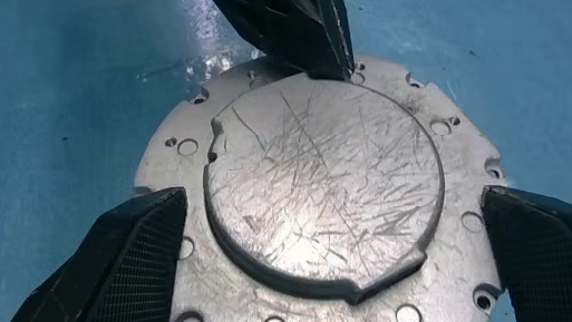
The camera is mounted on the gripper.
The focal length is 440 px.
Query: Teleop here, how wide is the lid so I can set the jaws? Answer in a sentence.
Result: I'd estimate 2.2 inches.
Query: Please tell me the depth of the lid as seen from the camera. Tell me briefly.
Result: Around 4.0 inches.
